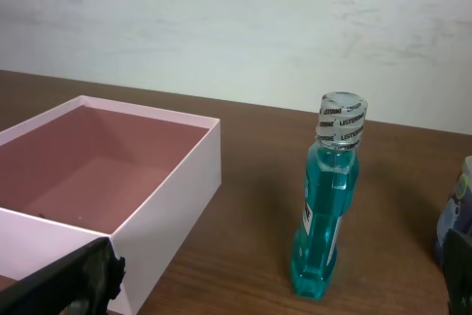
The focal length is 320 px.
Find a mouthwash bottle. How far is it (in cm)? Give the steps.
Location: (332, 168)
Opposite edges: (304, 191), (351, 199)
Size in the image = √((351 - 304)² + (199 - 191)²) = 48 px
True size ≈ 3.3 cm
Depth = focal length · true size / size in the image = 320 · 3.3 / 48 = 22.0 cm
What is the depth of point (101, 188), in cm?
38.7
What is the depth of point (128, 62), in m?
0.665
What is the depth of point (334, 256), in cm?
25.9
